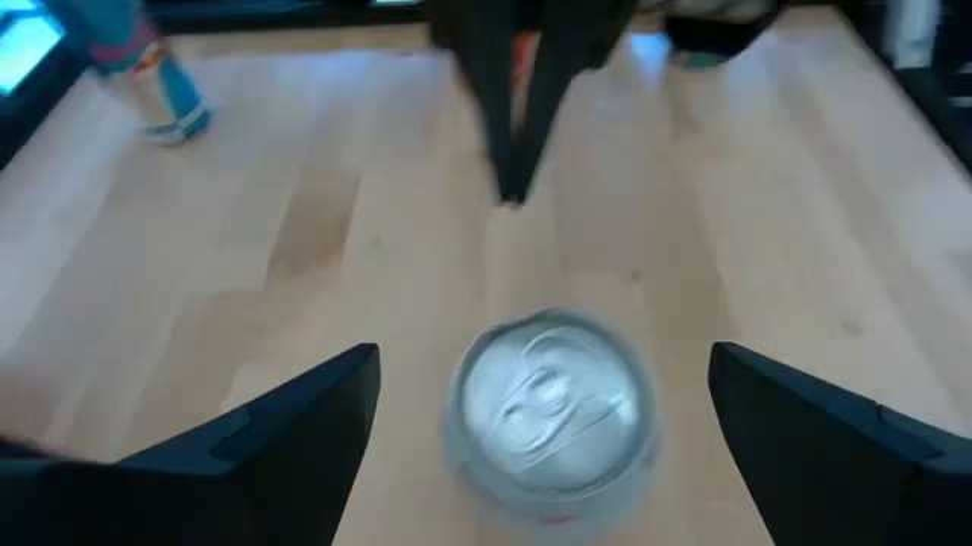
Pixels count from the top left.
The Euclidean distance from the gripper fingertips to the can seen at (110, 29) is 377 mm.
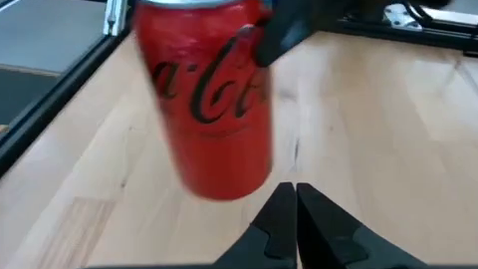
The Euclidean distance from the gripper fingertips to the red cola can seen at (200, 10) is 78 mm.
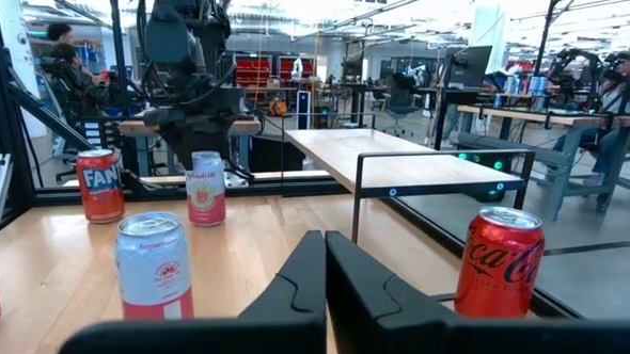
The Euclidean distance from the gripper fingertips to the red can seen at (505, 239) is 278 mm.
